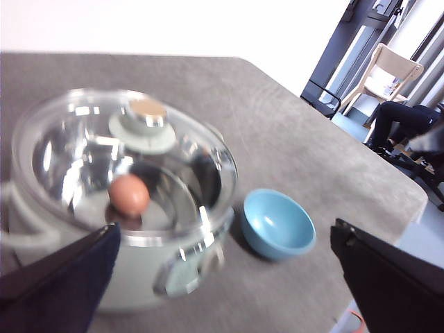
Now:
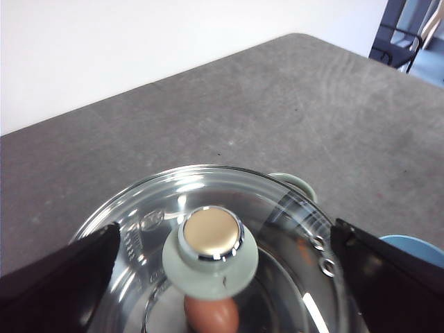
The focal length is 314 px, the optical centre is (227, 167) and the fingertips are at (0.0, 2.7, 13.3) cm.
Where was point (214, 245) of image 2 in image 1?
[148, 113]
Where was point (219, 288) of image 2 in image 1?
[145, 145]
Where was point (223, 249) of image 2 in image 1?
[153, 116]
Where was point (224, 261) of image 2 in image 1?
[152, 126]
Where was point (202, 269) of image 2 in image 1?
[136, 130]
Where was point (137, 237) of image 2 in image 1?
[90, 120]
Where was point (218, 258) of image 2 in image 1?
[148, 124]
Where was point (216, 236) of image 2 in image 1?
[151, 111]
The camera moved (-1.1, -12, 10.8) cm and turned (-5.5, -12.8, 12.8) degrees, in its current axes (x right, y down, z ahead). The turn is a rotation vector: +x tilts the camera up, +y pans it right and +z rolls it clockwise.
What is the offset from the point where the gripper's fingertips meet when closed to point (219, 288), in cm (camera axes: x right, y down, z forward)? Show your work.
In image 1: (145, 145)
Lens distortion: small
Without the rotation = (145, 145) rotated by (5.5, 12.8, -12.8) degrees = (210, 126)
Shift in y = 126 - 288 = -162 px
Pixels from centre = 126 - 167 = -41 px
Depth = (focal length * move down - pixels from centre * move ahead) / shift = (314 * (-12) - (-41) * 10.8) / (-162) = (-3768 - (-442.8)) / (-162) = -3325.2 / (-162) = 20.5 cm
Right of the camera = (x - centre x) * depth / focal length = (219 - 227) * 20.5 / 314 = -0.5 cm
Down from the camera = (y - centre y) * depth / focal length = (288 - 167) * 20.5 / 314 = 7.9 cm
From the fingertips = (right, down, depth) - fingertips = (-0.5, 7.9, 20.5) - (0.0, 2.7, 13.3) = (-0.5, 5.2, 7.2) cm
Between the fingers? no
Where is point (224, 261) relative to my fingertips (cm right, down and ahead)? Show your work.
In image 1: (152, 126)
Lens distortion: small
Without the rotation = (152, 126) rotated by (5.5, 12.8, -12.8) degrees = (212, 106)
Shift in y = 106 - 261 = -155 px
Pixels from centre = 106 - 167 = -61 px
Depth = (focal length * move down - pixels from centre * move ahead) / shift = (314 * (-12) - (-61) * 10.8) / (-155) = (-3768 - (-658.8)) / (-155) = -3109.2 / (-155) = 20.1 cm
Right of the camera = (x - centre x) * depth / focal length = (224 - 227) * 20.1 / 314 = -0.2 cm
Down from the camera = (y - centre y) * depth / focal length = (261 - 167) * 20.1 / 314 = 6.0 cm
From the fingertips = (right, down, depth) - fingertips = (-0.2, 6.0, 20.1) - (0.0, 2.7, 13.3) = (-0.2, 3.3, 6.8) cm
Between the fingers? no
